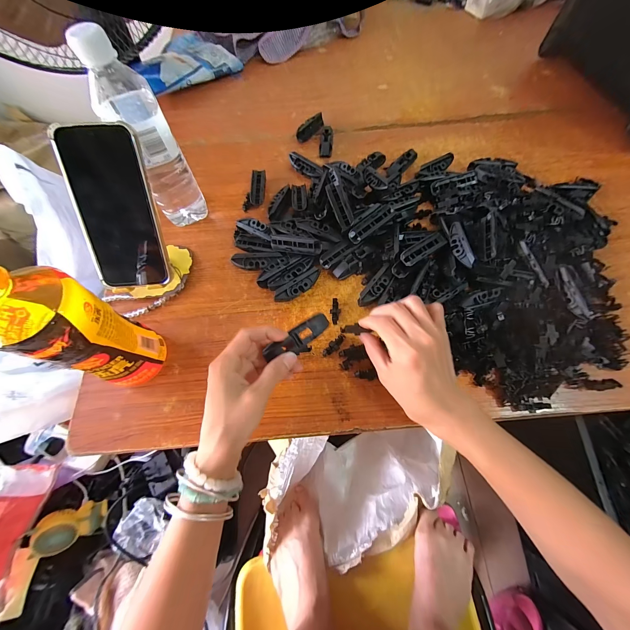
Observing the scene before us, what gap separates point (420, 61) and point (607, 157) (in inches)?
15.80

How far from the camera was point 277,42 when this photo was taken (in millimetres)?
595

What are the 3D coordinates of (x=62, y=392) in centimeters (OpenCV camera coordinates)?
(-35.1, 10.7, 38.1)

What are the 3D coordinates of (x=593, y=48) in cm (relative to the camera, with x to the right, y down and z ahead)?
(51.3, -49.0, 50.6)

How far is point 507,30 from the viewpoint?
630 mm

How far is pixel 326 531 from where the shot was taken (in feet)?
1.46

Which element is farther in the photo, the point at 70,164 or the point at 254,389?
the point at 70,164

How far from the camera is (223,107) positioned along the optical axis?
550 millimetres

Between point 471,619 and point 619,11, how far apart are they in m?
0.97

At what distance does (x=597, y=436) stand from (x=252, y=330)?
0.81m

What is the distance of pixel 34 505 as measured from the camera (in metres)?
0.48

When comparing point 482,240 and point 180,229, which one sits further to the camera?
point 180,229

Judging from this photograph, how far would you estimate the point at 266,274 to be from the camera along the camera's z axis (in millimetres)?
361

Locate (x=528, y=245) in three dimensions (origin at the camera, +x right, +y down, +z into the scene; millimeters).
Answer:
(269, -88, 347)

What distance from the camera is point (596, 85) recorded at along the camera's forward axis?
1.725 ft

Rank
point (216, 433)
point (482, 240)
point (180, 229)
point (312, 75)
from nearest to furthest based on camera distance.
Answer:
point (216, 433) < point (482, 240) < point (180, 229) < point (312, 75)

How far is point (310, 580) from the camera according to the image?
0.37 meters

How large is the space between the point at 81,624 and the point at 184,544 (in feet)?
1.66

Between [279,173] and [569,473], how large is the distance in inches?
31.85

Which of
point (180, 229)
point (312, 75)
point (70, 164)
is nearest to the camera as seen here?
point (70, 164)

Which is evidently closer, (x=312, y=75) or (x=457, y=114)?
(x=457, y=114)

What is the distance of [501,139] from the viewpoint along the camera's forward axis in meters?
0.49

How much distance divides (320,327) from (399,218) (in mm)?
226
